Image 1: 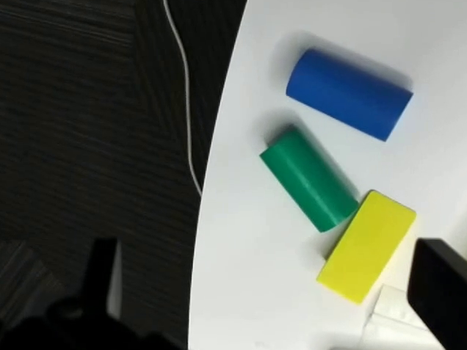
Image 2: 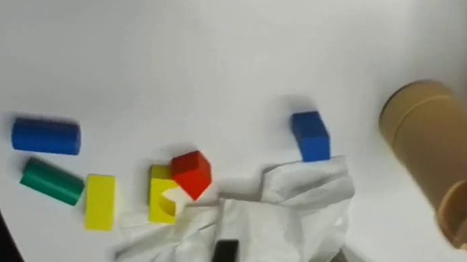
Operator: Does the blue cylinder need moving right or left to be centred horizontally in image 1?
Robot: Left.
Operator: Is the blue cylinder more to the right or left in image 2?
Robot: Left.
